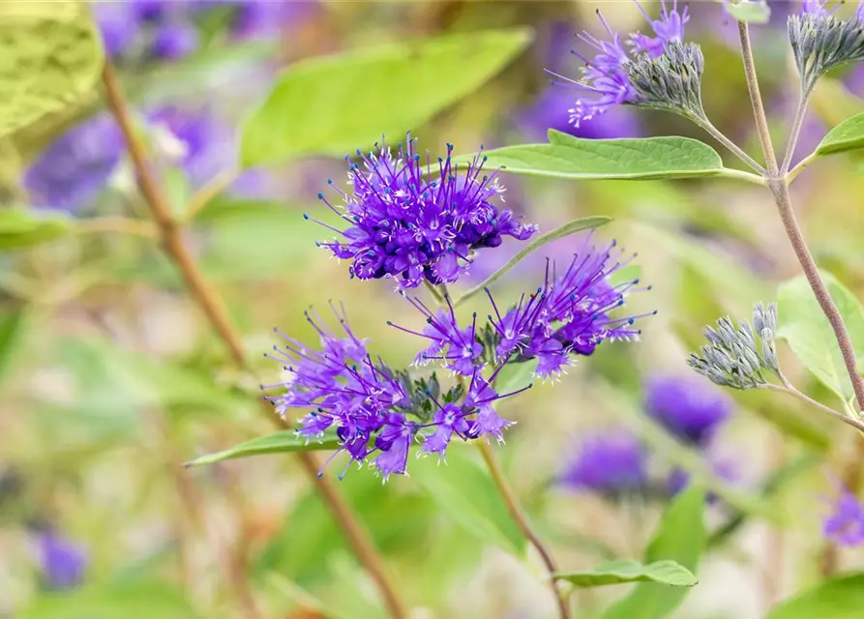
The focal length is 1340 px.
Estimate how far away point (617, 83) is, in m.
0.202
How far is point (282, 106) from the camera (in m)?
0.273
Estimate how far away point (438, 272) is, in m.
0.193
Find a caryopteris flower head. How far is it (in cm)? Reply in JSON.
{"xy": [378, 401], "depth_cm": 19.9}
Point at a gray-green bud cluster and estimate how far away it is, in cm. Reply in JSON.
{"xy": [739, 350], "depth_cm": 19.4}
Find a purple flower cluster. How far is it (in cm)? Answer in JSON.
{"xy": [537, 321], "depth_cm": 20.0}
